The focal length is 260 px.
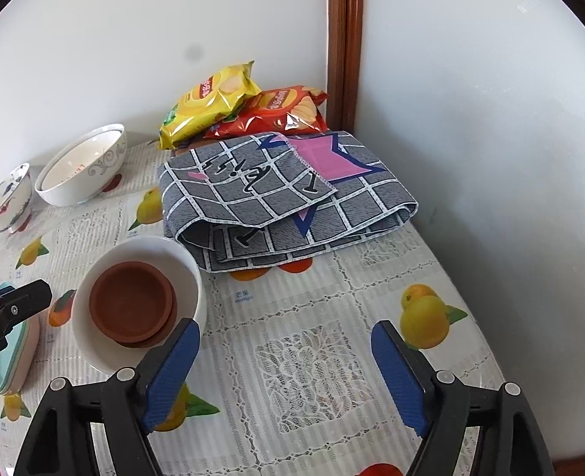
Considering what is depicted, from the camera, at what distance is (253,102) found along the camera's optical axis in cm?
38.4

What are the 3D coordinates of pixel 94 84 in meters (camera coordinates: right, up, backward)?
(-0.379, 0.309, -0.326)

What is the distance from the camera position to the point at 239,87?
0.32 meters

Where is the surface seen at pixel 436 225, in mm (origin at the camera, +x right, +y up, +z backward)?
(248, 25, -401)

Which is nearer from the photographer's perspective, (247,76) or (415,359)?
(415,359)

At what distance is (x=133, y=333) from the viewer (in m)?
0.16

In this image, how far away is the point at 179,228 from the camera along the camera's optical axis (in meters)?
0.19

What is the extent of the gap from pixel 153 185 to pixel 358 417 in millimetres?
385

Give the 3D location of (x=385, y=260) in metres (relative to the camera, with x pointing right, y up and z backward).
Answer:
(0.096, -0.022, -0.256)

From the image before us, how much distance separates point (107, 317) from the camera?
0.529ft

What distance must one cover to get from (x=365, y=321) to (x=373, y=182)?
0.15 meters

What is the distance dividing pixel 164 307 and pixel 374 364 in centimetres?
17.7

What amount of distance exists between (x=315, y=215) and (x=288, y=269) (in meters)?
0.06

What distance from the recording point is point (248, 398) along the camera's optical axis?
0.17m

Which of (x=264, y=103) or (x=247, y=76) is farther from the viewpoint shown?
(x=264, y=103)

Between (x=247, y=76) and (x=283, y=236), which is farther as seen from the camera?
(x=247, y=76)

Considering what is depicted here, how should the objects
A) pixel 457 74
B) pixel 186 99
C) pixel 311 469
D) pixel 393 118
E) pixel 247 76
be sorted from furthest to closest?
pixel 393 118, pixel 186 99, pixel 247 76, pixel 457 74, pixel 311 469

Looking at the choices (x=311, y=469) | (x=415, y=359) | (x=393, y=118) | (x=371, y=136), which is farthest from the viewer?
(x=371, y=136)

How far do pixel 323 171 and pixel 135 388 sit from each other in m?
0.28

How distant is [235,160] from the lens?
29.9 cm

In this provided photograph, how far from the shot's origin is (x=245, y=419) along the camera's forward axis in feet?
0.53

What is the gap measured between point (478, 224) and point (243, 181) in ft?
1.08

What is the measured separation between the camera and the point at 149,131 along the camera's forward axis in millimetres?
454
